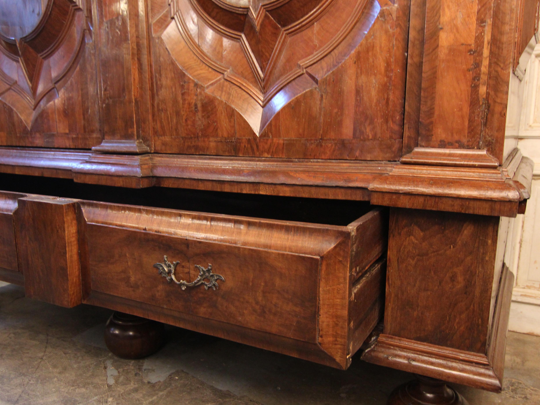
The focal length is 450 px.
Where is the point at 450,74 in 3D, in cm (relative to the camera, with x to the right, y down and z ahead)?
(29, -20, 74)

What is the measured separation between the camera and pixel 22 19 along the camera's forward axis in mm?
1169

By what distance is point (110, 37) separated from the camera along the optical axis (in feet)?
3.29

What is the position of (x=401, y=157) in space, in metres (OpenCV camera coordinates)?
(0.23, -0.08, 0.80)

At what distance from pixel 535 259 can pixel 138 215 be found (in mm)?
1160

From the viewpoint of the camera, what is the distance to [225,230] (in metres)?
0.72

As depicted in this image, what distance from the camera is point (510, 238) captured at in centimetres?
130

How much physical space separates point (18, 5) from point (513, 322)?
1.68 metres

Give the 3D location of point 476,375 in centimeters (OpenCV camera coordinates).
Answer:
(33, 28, 73)

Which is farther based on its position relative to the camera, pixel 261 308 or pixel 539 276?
pixel 539 276

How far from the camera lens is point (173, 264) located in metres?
0.77

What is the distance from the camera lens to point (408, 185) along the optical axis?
74 cm

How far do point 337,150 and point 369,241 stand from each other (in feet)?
0.68

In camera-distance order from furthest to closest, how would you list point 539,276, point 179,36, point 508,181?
point 539,276 > point 179,36 > point 508,181

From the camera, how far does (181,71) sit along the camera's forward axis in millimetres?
966

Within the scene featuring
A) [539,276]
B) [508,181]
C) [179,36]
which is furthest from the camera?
[539,276]

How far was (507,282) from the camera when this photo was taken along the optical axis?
1151mm

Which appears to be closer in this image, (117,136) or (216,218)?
(216,218)

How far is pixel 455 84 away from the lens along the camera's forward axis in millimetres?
743

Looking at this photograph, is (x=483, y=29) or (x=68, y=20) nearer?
(x=483, y=29)

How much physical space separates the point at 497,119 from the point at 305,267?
1.27 ft

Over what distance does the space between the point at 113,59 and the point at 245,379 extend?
79 centimetres

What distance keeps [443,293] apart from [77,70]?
0.97 metres
